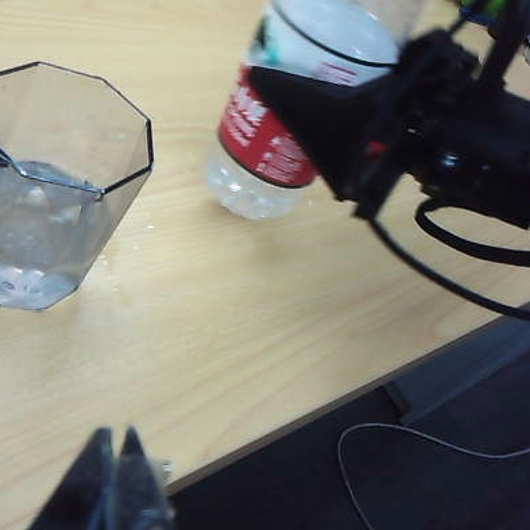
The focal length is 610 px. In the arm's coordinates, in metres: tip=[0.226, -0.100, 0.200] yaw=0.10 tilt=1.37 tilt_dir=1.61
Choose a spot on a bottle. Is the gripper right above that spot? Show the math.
Bottle: pixel (345, 0)
Where the gripper would land: below the image
Gap right in the image ≈ 0.092 m
Gap up in the image ≈ 0.244 m
Image right, in the arm's axes = (cos(yaw), sin(yaw)) = (cos(0.10), sin(0.10)) = (0.995, 0.100)
Image up, in the arm's axes = (-sin(yaw), cos(yaw)) = (-0.100, 0.995)
Move = gap right * image right + gap up * image up = 0.092 * (0.995, 0.100) + 0.244 * (-0.100, 0.995) = (0.067, 0.252) m
Target = tip + move = (0.226, -0.100) + (0.067, 0.252) = (0.293, 0.152) m
Length of the move = sqrt(0.067^2 + 0.252^2) = 0.261 m
Lined up (within 0.02 m)? 0.261 >= 0.02, so no
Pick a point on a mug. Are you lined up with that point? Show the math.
Mug: pixel (51, 158)
Where the gripper would land: below the image
Gap right in the image ≈ -0.025 m
Gap up in the image ≈ 0.206 m
Image right, in the arm's axes = (cos(yaw), sin(yaw)) = (cos(0.10), sin(0.10)) = (0.995, 0.100)
Image up, in the arm's axes = (-sin(yaw), cos(yaw)) = (-0.100, 0.995)
Move = gap right * image right + gap up * image up = -0.025 * (0.995, 0.100) + 0.206 * (-0.100, 0.995) = (-0.045, 0.202) m
Target = tip + move = (0.226, -0.100) + (-0.045, 0.202) = (0.181, 0.102) m
Length of the move = sqrt((-0.045)^2 + 0.202^2) = 0.207 m
Lined up (within 0.02 m)? 0.207 >= 0.02, so no
